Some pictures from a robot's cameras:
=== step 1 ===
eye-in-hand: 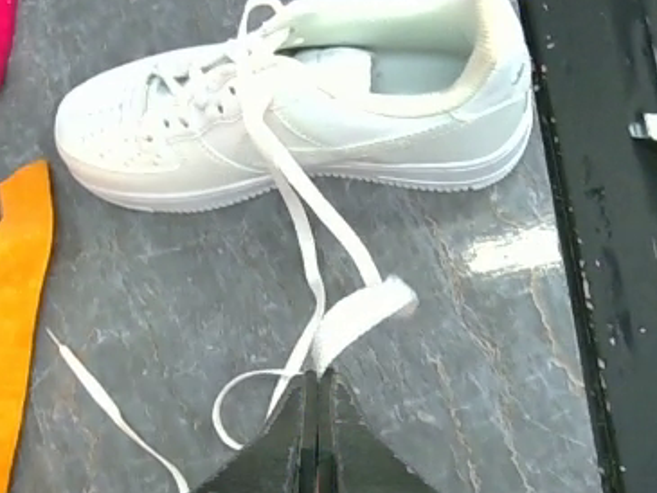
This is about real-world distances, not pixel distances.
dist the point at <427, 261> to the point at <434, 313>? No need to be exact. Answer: 30 millimetres
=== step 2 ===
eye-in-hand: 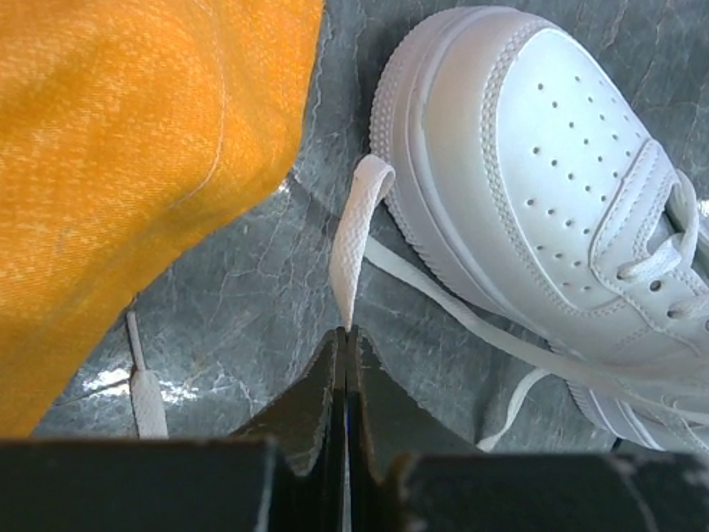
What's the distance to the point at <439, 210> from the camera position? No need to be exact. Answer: 184 millimetres
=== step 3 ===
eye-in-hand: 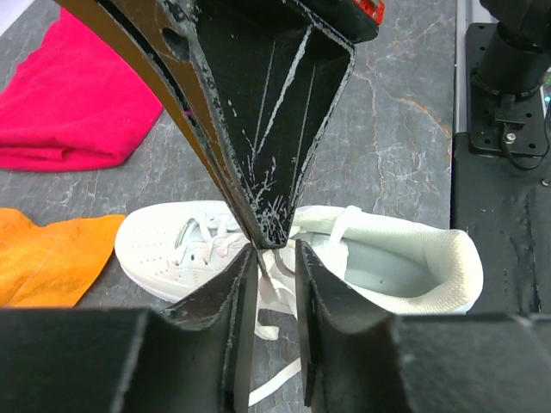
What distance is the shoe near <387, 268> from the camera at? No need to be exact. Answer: 258 millimetres
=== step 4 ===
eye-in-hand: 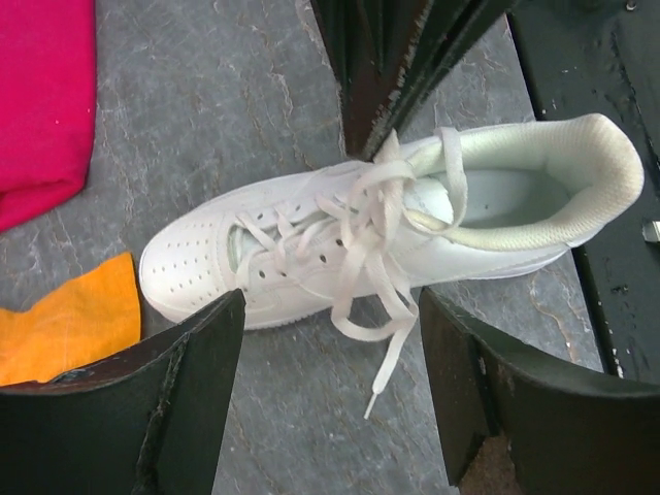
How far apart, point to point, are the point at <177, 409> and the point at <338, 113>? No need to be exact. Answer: 266 millimetres
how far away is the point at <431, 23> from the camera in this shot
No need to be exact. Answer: 113 millimetres
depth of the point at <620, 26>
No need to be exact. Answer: 290 millimetres
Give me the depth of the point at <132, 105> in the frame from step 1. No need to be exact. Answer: 394 millimetres
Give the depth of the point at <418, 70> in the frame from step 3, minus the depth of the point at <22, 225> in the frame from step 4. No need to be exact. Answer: 74 millimetres
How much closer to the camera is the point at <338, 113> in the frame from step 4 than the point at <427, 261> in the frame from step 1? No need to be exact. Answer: 93 millimetres
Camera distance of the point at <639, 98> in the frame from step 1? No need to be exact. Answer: 397 millimetres
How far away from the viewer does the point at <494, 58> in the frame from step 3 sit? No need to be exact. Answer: 335 millimetres
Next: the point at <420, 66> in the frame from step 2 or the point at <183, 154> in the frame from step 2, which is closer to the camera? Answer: the point at <183, 154> in the frame from step 2
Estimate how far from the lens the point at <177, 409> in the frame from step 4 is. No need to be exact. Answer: 87 millimetres
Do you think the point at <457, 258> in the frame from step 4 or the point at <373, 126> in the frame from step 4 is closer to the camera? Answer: the point at <373, 126> in the frame from step 4
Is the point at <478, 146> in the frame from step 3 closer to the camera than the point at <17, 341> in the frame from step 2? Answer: no
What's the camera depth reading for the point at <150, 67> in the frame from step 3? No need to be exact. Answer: 103 millimetres
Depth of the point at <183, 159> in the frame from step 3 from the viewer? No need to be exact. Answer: 384 millimetres
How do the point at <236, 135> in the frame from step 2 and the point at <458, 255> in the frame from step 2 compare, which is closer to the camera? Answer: the point at <236, 135> in the frame from step 2
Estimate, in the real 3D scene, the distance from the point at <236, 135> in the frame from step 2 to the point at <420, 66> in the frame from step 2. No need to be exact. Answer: 74 millimetres
